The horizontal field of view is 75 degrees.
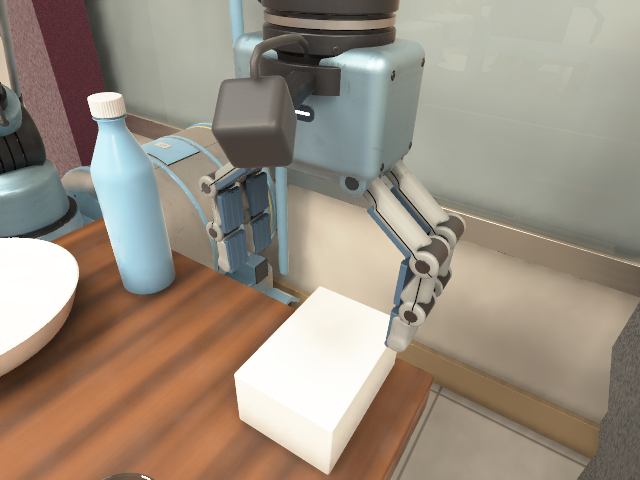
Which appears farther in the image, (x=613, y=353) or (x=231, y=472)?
(x=613, y=353)

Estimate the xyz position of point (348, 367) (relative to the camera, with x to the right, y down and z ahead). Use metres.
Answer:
(0.023, 0.103, 0.338)

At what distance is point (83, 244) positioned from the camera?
0.57 m

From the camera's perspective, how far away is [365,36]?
178 mm

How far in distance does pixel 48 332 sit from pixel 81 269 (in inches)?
6.14

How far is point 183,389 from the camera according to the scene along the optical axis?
38.5cm

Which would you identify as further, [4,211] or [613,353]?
[613,353]

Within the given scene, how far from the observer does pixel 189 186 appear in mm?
1032

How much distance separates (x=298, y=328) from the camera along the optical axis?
37.2 centimetres

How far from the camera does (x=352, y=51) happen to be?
0.18 metres

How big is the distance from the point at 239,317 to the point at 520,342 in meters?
0.93

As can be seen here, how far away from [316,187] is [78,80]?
0.90 meters

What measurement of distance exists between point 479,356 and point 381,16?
1206 mm

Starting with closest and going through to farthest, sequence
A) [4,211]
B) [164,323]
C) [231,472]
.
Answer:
[231,472], [164,323], [4,211]

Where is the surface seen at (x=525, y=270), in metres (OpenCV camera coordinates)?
(0.500, 0.074, 1.021)

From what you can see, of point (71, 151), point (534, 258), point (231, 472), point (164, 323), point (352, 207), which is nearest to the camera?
point (231, 472)

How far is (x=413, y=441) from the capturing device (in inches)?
46.23

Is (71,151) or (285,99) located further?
(71,151)

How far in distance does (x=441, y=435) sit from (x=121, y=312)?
1.04 metres

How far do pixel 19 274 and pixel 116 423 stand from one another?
0.24m

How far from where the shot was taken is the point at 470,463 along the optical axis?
44.40 inches

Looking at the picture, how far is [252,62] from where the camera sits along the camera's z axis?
5.43 inches

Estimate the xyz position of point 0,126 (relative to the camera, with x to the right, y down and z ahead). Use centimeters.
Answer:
(-53.0, -18.8, 69.6)
